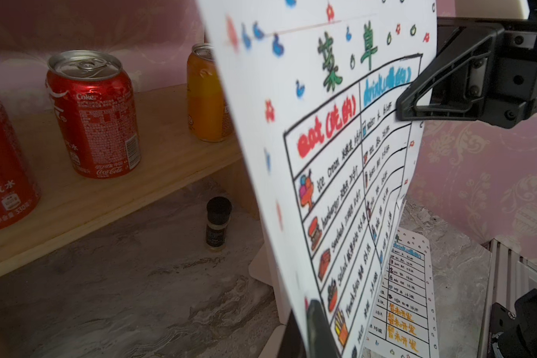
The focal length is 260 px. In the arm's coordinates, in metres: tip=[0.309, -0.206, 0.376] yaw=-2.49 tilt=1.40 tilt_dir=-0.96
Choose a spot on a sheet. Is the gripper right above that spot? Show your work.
Sheet: at (319, 6)
Where the gripper would land: (307, 312)
Gap right in the picture ≈ -0.018 m, ignoring height (the point only appears right of the landing spot because of the viewpoint)
Gap up in the picture ≈ 0.056 m
Picture right, in the arm's axes = (cos(yaw), sin(yaw)) = (cos(-2.49), sin(-2.49)) = (-0.795, -0.606)
Picture up, in the arm's axes = (-sin(yaw), cos(yaw)) = (0.606, -0.795)
Move = gap right × picture right + gap up × picture up = -0.018 × (-0.795, -0.606) + 0.056 × (0.606, -0.795) = (0.048, -0.034) m
New position = tip + move = (0.309, -0.206) + (0.048, -0.034) = (0.357, -0.240) m
Distance to move = √(0.048² + (-0.034)²) = 0.059 m
Lined up (within 0.02 m)? 0.059 ≥ 0.02, so no
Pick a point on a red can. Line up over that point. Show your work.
Red can: at (89, 84)
Where the gripper would land: (307, 312)
Gap right in the picture ≈ -0.186 m
Gap up in the picture ≈ 0.175 m
Picture right, in the arm's axes = (cos(yaw), sin(yaw)) = (cos(-2.49), sin(-2.49)) = (-0.795, -0.606)
Picture up, in the arm's axes = (-sin(yaw), cos(yaw)) = (0.606, -0.795)
Move = gap right × picture right + gap up × picture up = -0.186 × (-0.795, -0.606) + 0.175 × (0.606, -0.795) = (0.254, -0.026) m
New position = tip + move = (0.309, -0.206) + (0.254, -0.026) = (0.563, -0.232) m
Distance to move = √(0.254² + (-0.026)²) = 0.255 m
Already lined up (within 0.02 m)? 0.255 ≥ 0.02, so no
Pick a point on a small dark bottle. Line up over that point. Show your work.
Small dark bottle: at (219, 205)
Where the gripper would land: (307, 312)
Gap right in the picture ≈ -0.086 m
Gap up in the picture ≈ 0.272 m
Picture right, in the arm's axes = (cos(yaw), sin(yaw)) = (cos(-2.49), sin(-2.49)) = (-0.795, -0.606)
Picture up, in the arm's axes = (-sin(yaw), cos(yaw)) = (0.606, -0.795)
Move = gap right × picture right + gap up × picture up = -0.086 × (-0.795, -0.606) + 0.272 × (0.606, -0.795) = (0.233, -0.164) m
New position = tip + move = (0.309, -0.206) + (0.233, -0.164) = (0.542, -0.370) m
Distance to move = √(0.233² + (-0.164)²) = 0.285 m
Already lined up (within 0.02 m)? 0.285 ≥ 0.02, so no
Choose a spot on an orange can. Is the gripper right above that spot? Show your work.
Orange can: at (209, 119)
Where the gripper would land: (307, 312)
Gap right in the picture ≈ -0.110 m
Gap up in the picture ≈ 0.273 m
Picture right, in the arm's axes = (cos(yaw), sin(yaw)) = (cos(-2.49), sin(-2.49)) = (-0.795, -0.606)
Picture up, in the arm's axes = (-sin(yaw), cos(yaw)) = (0.606, -0.795)
Move = gap right × picture right + gap up × picture up = -0.110 × (-0.795, -0.606) + 0.273 × (0.606, -0.795) = (0.253, -0.150) m
New position = tip + move = (0.309, -0.206) + (0.253, -0.150) = (0.562, -0.356) m
Distance to move = √(0.253² + (-0.150)²) = 0.294 m
Lined up (within 0.02 m)? 0.294 ≥ 0.02, so no
